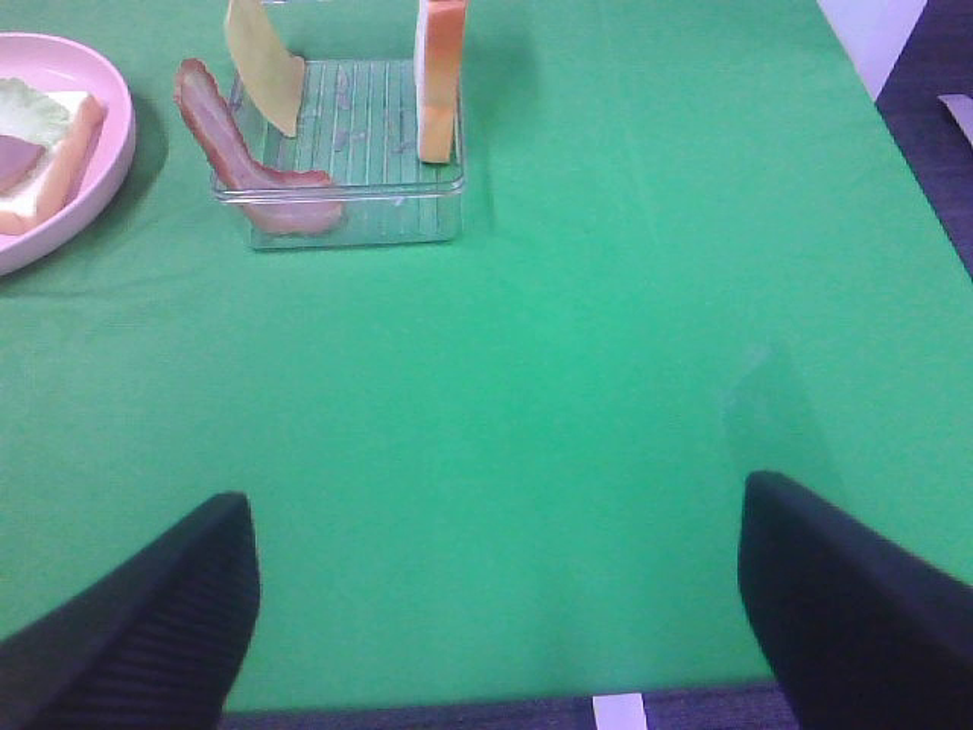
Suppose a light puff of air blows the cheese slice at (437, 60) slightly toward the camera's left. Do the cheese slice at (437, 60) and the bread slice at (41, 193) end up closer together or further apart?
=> closer together
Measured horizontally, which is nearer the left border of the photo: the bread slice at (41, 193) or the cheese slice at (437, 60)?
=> the bread slice
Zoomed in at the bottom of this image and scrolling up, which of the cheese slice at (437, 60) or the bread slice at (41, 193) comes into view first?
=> the bread slice
